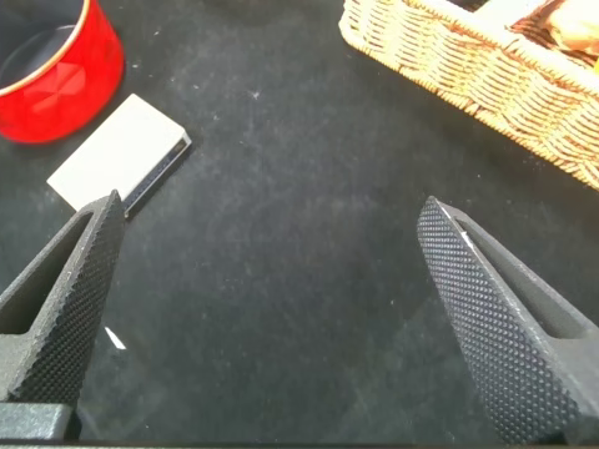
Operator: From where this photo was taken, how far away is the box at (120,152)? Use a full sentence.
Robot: Along the camera's viewing axis, the box at (120,152) is 30.2 cm out.
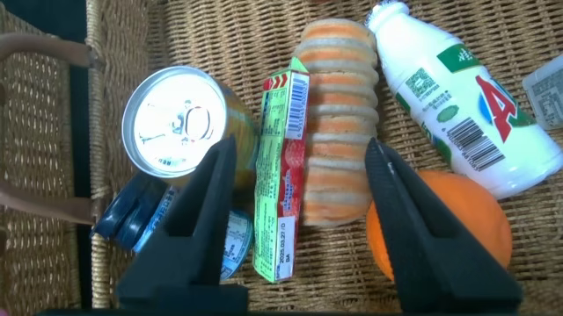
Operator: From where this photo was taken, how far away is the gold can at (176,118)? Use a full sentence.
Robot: Along the camera's viewing axis, the gold can at (176,118) is 14.9 cm out.
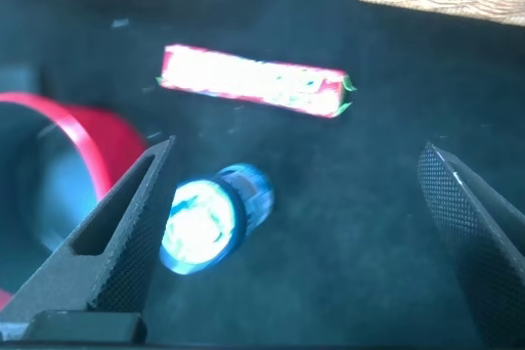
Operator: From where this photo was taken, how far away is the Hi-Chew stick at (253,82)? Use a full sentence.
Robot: Along the camera's viewing axis, the Hi-Chew stick at (253,82) is 22.1 cm out.
